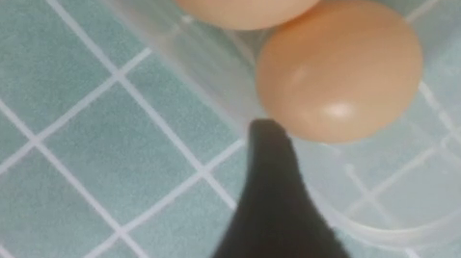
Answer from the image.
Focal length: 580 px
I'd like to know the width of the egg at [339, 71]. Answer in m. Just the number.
0.048
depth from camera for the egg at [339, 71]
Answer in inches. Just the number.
6.5
